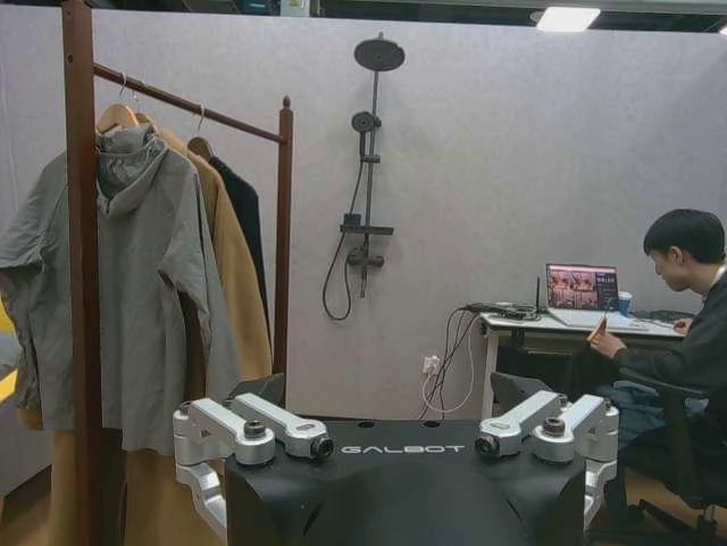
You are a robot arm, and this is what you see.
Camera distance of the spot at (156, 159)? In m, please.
~0.877 m

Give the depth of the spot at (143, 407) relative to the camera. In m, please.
~0.926 m

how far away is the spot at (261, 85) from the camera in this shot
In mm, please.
~2338 mm

